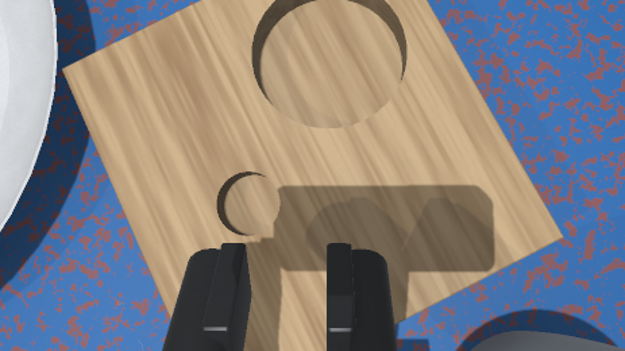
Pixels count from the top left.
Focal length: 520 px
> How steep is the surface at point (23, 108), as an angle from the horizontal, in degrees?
30 degrees.
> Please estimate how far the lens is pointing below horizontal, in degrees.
83 degrees.
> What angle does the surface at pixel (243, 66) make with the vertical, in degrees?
90 degrees.
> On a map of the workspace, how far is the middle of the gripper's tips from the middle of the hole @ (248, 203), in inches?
1 inch.
